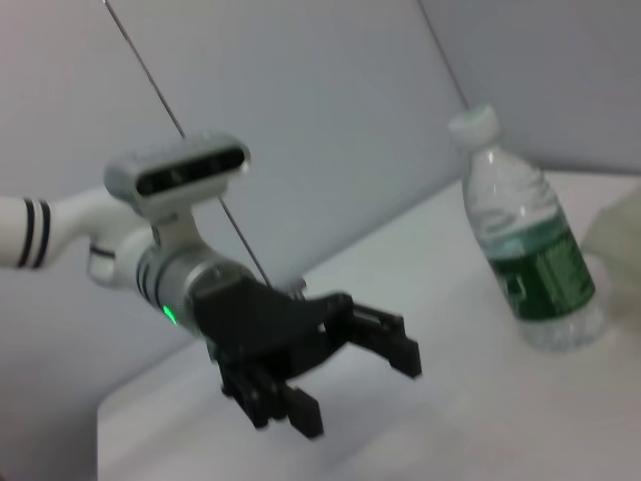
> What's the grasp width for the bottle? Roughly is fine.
57 mm
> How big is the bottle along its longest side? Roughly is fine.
182 mm
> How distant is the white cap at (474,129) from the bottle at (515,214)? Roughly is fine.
62 mm
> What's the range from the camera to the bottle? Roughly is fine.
445 mm
